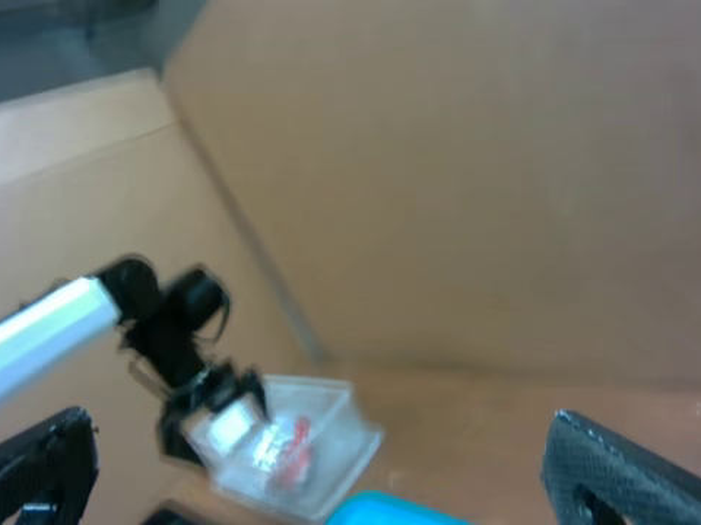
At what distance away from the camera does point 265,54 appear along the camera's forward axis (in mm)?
735

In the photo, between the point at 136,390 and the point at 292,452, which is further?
the point at 136,390

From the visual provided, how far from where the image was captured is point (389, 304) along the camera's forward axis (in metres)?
0.853

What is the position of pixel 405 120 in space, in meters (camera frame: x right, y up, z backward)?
(0.073, 0.191, -0.642)

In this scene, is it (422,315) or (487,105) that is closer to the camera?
(487,105)

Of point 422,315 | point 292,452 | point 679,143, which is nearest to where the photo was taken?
point 679,143

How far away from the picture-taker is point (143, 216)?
0.961 meters

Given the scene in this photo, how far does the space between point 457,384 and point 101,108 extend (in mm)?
876

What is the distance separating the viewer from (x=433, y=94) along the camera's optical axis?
1.964ft

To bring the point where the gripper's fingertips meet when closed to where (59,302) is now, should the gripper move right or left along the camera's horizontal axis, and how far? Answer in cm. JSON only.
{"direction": "left", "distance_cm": 27.5}

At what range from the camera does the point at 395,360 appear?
92.9 cm

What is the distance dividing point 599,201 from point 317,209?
1.475 feet

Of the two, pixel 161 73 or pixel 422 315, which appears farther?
pixel 161 73

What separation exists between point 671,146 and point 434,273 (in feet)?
1.151

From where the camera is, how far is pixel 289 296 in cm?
106.6

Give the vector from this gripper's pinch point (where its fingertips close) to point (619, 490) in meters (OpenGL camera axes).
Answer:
(0.048, -0.001, 0.020)

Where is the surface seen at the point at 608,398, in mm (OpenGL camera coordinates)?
(344, -183, -655)

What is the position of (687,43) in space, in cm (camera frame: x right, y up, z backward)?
(29.5, 19.3, -43.3)

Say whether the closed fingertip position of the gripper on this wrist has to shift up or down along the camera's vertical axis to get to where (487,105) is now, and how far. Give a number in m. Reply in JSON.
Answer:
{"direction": "up", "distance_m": 0.219}

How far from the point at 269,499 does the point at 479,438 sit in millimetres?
335

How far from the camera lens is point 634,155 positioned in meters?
0.502

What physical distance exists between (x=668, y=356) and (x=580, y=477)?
0.615 meters

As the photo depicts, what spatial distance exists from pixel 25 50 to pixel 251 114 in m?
2.427

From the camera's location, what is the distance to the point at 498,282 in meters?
0.684

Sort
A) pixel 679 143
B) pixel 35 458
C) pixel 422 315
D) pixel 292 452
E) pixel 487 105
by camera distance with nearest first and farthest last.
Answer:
1. pixel 35 458
2. pixel 679 143
3. pixel 487 105
4. pixel 292 452
5. pixel 422 315

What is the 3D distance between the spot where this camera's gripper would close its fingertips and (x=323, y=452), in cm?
67.2

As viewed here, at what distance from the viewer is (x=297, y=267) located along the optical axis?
975 millimetres
